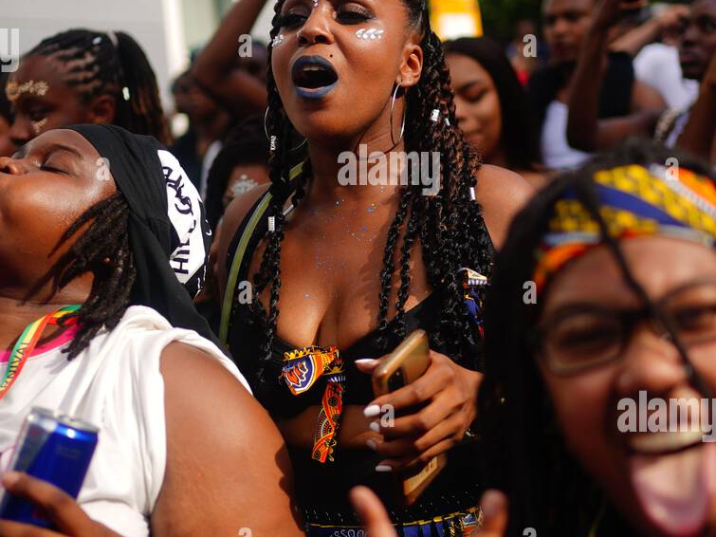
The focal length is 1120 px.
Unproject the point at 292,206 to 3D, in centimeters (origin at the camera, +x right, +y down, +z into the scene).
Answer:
(-18, -17, 304)

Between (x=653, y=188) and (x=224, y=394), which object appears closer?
(x=653, y=188)

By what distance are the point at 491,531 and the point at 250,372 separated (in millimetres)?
1230

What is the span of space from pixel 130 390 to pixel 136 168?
649 mm

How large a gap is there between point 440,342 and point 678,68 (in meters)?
5.50

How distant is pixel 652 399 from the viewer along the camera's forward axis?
1528 mm

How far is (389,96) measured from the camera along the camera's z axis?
2951mm

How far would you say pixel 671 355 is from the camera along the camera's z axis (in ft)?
5.01

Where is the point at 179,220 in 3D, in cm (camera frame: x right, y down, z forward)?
(-44, -12, 274)

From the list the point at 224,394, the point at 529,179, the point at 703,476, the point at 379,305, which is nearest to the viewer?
the point at 703,476

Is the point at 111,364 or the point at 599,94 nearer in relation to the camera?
the point at 111,364

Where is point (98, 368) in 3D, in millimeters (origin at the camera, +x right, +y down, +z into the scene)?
(-530, 204, 2311)

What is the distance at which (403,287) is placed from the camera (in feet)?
8.93

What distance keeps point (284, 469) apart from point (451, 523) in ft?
1.67

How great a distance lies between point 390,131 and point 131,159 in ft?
2.32

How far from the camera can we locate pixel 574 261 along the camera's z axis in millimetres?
1665

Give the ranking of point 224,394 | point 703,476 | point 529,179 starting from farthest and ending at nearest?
point 529,179, point 224,394, point 703,476

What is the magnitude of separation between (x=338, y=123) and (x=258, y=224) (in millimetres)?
376

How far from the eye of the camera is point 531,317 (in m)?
1.80

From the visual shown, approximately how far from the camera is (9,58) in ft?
19.2

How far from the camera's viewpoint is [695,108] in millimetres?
4793

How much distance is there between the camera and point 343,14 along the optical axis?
290 cm
